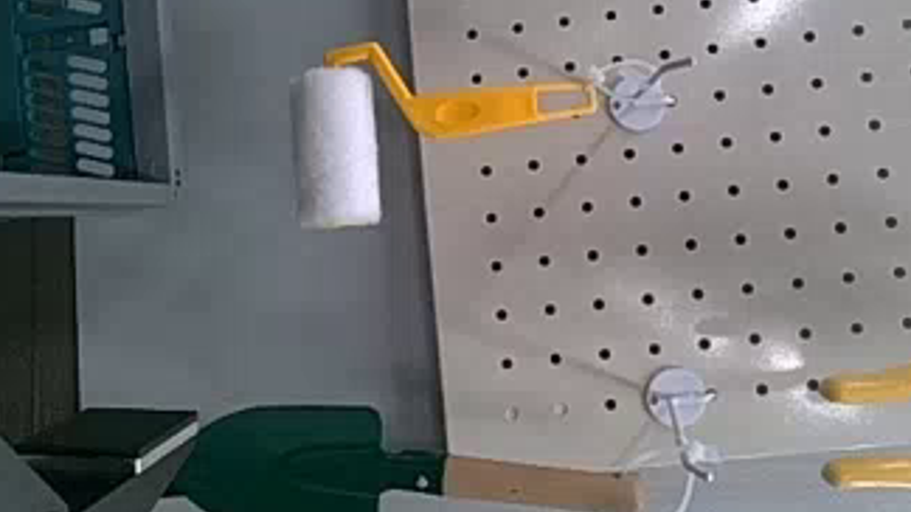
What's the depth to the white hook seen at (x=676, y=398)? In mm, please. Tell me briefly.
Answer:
I'd estimate 351 millimeters.
